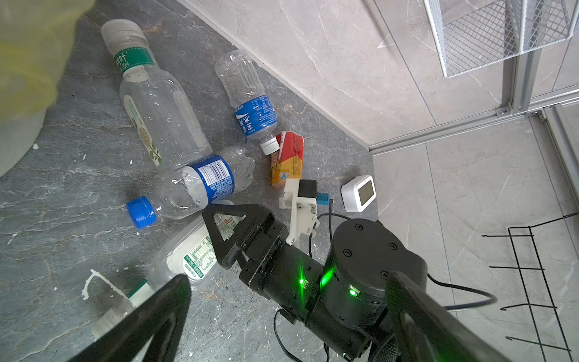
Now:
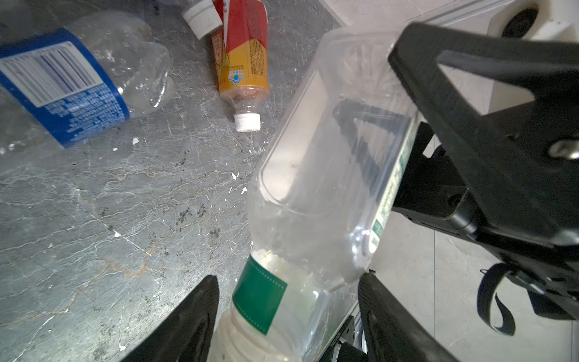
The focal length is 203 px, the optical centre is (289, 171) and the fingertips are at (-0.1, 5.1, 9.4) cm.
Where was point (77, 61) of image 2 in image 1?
[222, 167]
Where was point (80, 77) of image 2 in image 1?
[222, 173]
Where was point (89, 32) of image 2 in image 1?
[227, 155]
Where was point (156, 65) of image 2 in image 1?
[249, 167]
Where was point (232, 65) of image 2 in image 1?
[282, 169]
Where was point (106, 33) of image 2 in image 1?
[233, 155]
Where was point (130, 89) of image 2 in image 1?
[237, 178]
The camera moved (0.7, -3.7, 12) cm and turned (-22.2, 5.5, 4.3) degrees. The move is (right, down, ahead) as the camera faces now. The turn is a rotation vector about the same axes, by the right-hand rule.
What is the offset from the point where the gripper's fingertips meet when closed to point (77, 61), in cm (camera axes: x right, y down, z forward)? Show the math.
Same point in image 1: (222, 167)
Lens distortion: small
Without the rotation = (222, 167) rotated by (22.2, -5.5, -4.3) degrees = (189, 88)
Disparity in x = 189 - 77 = 112 px
Pixels from centre = 189 - 289 = -100 px
Depth = (focal length * move right - pixels from centre * move ahead) / disparity = (203 * 0.7 - (-100) * 12) / 112 = (142.1 - (-1200)) / 112 = 1342.1 / 112 = 12.0 cm
Right of the camera ≈ -12.6 cm
Down from the camera ≈ -6.1 cm
From the fingertips = (right, down, depth) - fingertips = (-12.6, -6.1, 12.0) - (-0.1, 5.1, 9.4) = (-12.5, -11.2, 2.6) cm
Between the fingers? no
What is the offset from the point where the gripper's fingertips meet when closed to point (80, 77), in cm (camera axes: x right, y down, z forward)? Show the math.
Same point in image 1: (222, 173)
Lens distortion: small
Without the rotation = (222, 173) rotated by (22.2, -5.5, -4.3) degrees = (191, 96)
Disparity in x = 191 - 80 = 111 px
Pixels from centre = 191 - 289 = -98 px
Depth = (focal length * move right - pixels from centre * move ahead) / disparity = (203 * 0.7 - (-98) * 12) / 111 = (142.1 - (-1176)) / 111 = 1318.1 / 111 = 11.9 cm
Right of the camera ≈ -12.4 cm
Down from the camera ≈ -5.1 cm
From the fingertips = (right, down, depth) - fingertips = (-12.4, -5.1, 11.9) - (-0.1, 5.1, 9.4) = (-12.3, -10.2, 2.5) cm
Between the fingers? no
